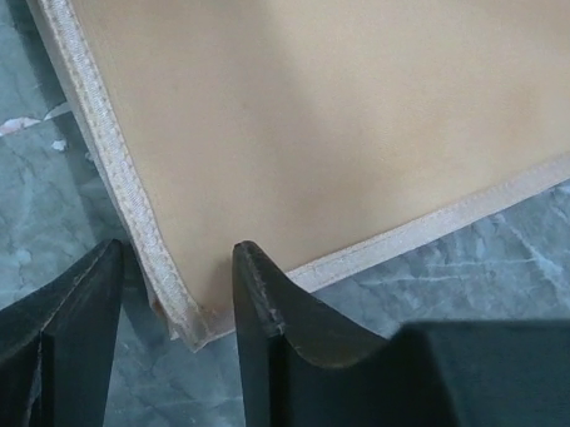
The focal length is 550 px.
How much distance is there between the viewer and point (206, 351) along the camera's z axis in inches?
6.48

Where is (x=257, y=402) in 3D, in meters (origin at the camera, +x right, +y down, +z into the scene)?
(-0.005, 0.034, 0.100)

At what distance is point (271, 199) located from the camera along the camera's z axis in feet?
0.537

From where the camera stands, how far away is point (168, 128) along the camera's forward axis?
0.484 ft

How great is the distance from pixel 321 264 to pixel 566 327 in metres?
0.137

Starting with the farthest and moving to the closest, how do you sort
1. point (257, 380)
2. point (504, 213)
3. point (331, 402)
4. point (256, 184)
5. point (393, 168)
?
point (504, 213) > point (393, 168) > point (256, 184) > point (257, 380) > point (331, 402)

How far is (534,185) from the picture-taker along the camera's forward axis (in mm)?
208

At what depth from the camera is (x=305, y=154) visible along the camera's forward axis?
0.167 metres

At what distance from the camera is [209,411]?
16.7cm

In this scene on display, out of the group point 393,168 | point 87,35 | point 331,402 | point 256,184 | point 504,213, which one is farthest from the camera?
point 504,213

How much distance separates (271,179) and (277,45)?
0.040 m

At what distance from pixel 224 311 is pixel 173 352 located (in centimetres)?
2.0

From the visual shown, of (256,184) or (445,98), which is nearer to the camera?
(256,184)

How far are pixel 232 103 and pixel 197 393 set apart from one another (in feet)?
0.287

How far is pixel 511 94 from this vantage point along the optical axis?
7.88 inches

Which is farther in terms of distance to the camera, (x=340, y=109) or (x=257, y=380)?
(x=340, y=109)

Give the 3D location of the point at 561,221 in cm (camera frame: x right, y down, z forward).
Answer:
(10.4, 0.2, 22.7)

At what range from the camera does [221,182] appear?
0.156 meters

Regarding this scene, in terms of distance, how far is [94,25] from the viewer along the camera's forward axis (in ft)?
0.443

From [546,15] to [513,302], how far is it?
10.4 centimetres

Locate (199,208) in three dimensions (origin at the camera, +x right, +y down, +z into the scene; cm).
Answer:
(-2.5, -0.1, 15.4)

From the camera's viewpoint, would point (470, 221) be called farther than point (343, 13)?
Yes

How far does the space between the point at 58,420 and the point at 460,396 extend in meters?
0.070
